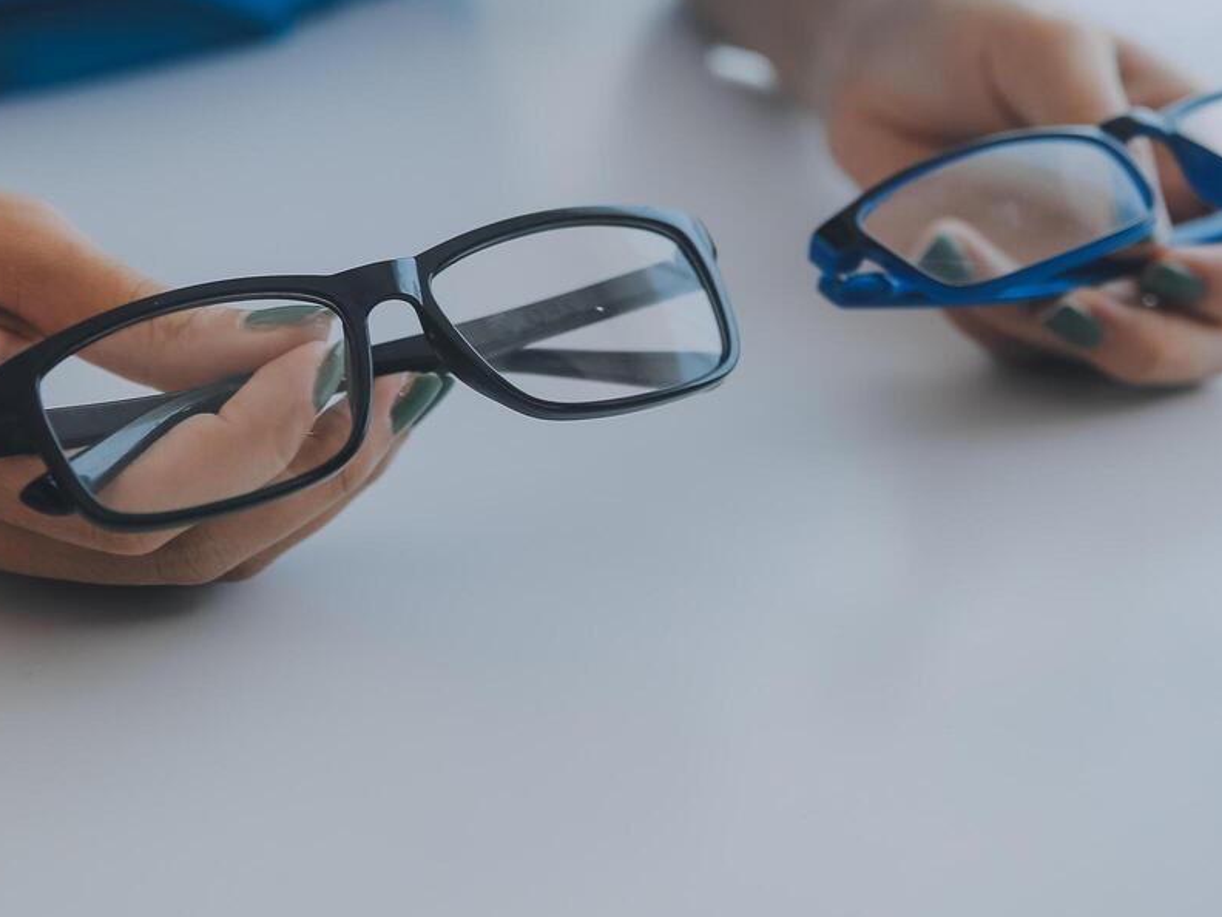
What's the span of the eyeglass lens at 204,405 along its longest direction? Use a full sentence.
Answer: The true length of the eyeglass lens at 204,405, not its pixel size, is 52 mm.
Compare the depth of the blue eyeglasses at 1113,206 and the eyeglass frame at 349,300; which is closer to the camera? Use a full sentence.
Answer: Between the eyeglass frame at 349,300 and the blue eyeglasses at 1113,206, the nearer to the camera turns out to be the eyeglass frame.
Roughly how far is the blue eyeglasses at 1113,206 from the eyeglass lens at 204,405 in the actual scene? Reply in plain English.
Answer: Straight-line distance, the blue eyeglasses at 1113,206 to the eyeglass lens at 204,405: 212 mm.
